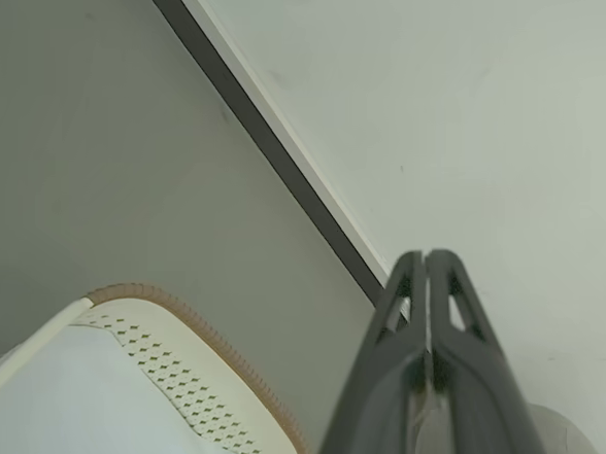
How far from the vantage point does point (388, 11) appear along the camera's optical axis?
0.661m

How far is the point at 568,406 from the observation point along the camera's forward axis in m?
0.942

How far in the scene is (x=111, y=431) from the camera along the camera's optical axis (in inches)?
18.76

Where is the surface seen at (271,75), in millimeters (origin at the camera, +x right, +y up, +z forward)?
(-44, 228, 781)

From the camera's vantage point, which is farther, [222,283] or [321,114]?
[321,114]

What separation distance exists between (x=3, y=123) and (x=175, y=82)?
0.826 ft

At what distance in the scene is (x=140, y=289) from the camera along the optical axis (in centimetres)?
43.0

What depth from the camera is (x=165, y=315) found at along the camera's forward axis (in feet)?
1.512

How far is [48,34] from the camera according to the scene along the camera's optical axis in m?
0.635

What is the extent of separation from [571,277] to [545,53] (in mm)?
384

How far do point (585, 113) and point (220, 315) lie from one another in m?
0.563

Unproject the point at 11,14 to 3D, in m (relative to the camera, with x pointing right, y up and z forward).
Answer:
(-0.308, 0.229, 0.608)

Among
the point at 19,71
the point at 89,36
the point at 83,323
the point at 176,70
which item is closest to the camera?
the point at 83,323

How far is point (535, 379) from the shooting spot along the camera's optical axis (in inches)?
36.84

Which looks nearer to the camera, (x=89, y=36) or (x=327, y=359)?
(x=89, y=36)

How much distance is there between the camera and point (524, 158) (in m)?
0.698

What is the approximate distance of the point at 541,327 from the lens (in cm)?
85.7

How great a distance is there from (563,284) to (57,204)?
731 millimetres

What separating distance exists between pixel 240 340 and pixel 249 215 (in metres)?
0.190

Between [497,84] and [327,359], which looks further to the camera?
[327,359]

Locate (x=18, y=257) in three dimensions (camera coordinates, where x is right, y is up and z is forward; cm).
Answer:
(-26.0, -2.9, 53.0)

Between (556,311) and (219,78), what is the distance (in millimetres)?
686

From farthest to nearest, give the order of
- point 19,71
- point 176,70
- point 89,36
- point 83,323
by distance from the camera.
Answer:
point 176,70
point 89,36
point 19,71
point 83,323
